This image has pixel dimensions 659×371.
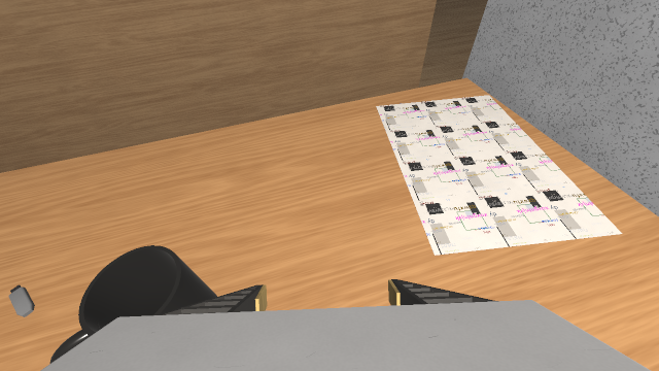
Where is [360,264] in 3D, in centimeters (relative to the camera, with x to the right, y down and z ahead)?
(3.4, 8.4, 28.6)

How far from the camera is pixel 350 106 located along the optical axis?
49.1 cm

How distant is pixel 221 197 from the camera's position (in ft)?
1.18

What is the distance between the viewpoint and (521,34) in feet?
1.34

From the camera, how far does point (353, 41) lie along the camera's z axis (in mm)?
611

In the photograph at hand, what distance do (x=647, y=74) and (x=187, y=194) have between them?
555mm

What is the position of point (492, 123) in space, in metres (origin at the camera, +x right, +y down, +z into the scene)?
(0.266, -0.101, 0.437)

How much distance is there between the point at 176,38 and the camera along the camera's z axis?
51.3 cm

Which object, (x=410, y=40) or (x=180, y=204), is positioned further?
(x=410, y=40)

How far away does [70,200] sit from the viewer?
37.0 cm

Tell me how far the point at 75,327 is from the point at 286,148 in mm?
308

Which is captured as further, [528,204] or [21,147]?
[21,147]

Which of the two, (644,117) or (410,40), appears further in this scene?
(410,40)

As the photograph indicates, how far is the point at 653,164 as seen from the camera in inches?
11.82

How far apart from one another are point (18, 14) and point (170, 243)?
0.48 metres

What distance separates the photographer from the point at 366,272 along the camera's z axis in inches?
11.03

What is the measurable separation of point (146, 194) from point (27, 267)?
13.8 centimetres
